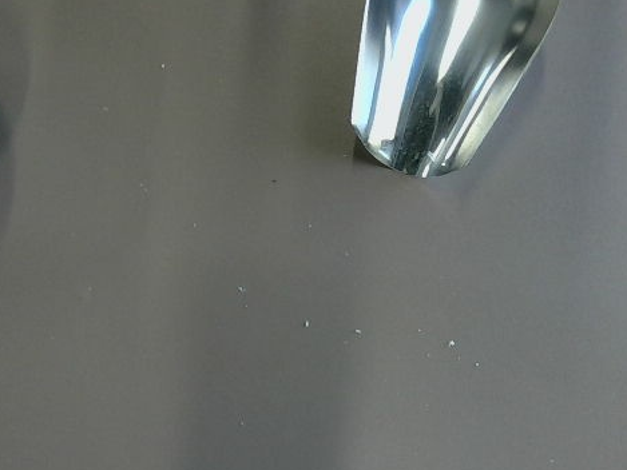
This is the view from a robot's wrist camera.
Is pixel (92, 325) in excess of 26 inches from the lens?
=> nope
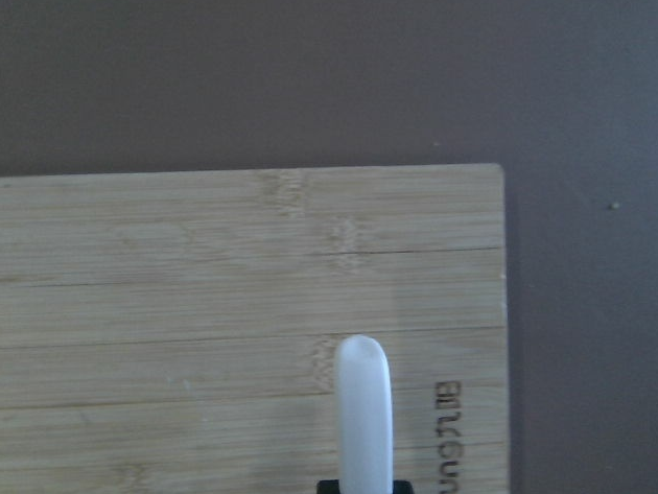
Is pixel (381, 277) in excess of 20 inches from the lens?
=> nope
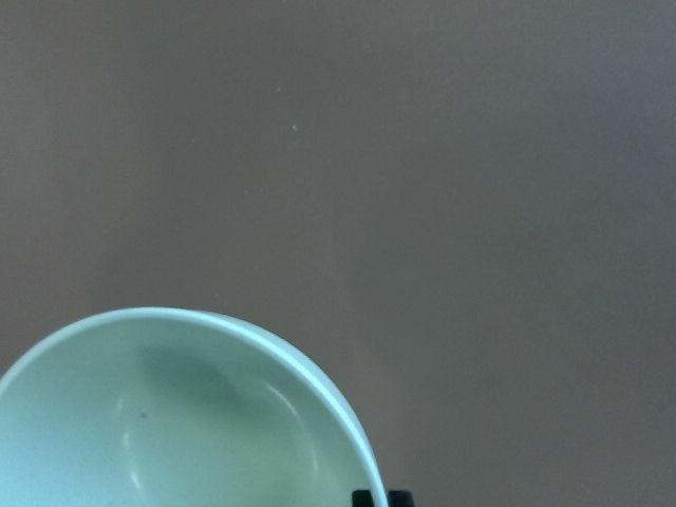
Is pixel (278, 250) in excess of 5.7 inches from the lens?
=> yep
